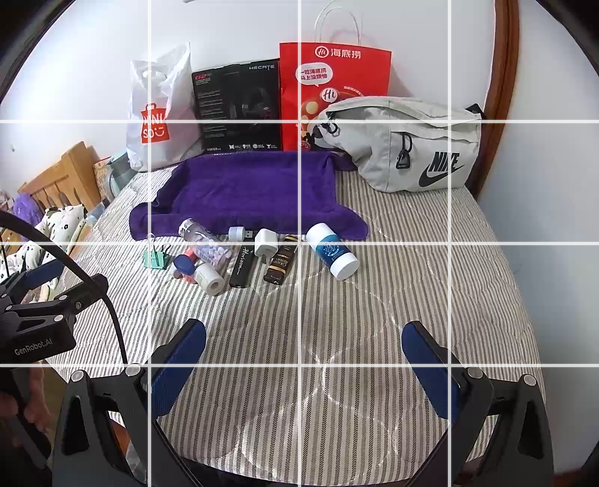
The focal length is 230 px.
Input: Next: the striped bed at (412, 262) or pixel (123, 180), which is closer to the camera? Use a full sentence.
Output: Of the striped bed at (412, 262) and pixel (123, 180), the lower depth value goes to the striped bed at (412, 262).
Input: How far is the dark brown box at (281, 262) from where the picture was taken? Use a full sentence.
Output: The dark brown box at (281, 262) has a depth from the camera of 11.7 in.
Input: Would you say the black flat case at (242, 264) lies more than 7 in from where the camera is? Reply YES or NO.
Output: YES
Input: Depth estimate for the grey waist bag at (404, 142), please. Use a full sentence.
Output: The camera is separated from the grey waist bag at (404, 142) by 13.2 in.
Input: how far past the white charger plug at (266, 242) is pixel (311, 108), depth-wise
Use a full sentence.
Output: Relative to the white charger plug at (266, 242), pixel (311, 108) is further back by 4.7 in.
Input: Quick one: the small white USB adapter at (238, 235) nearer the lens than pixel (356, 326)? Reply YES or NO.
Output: NO
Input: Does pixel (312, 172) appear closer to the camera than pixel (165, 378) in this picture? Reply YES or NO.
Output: NO
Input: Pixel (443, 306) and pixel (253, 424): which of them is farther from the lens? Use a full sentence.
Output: For pixel (443, 306) versus pixel (253, 424), the deeper object is pixel (443, 306).
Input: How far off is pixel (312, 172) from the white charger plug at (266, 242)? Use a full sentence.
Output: Between the white charger plug at (266, 242) and pixel (312, 172), the distance is 8.8 in.
